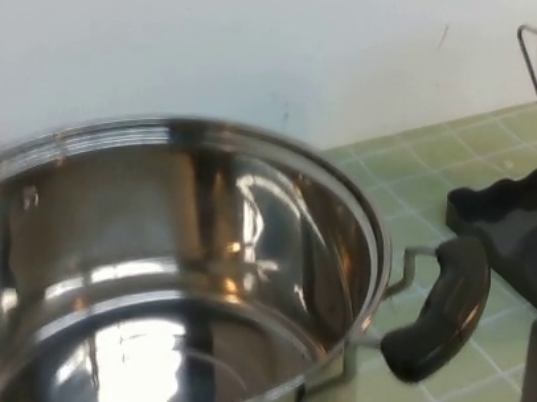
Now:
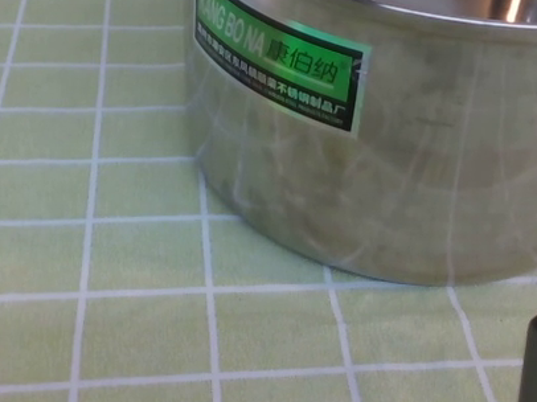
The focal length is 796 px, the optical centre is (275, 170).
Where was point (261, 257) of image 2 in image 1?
out of view
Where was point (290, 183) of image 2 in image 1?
out of view
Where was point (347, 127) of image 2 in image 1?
out of view
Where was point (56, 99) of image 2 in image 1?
out of view
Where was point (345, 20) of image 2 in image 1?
out of view
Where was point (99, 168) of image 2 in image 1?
out of view
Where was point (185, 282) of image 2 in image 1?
out of view
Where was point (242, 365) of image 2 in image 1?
out of view
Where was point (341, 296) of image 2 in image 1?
out of view
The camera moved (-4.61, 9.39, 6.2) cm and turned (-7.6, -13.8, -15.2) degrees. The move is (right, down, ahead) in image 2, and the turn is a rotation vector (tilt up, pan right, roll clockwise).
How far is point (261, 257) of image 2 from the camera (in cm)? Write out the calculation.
In image 1: out of view, so can't triangulate
Depth ≈ 34.4 cm
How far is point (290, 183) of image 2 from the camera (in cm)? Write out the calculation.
In image 1: out of view, so can't triangulate
Depth ≈ 32.0 cm
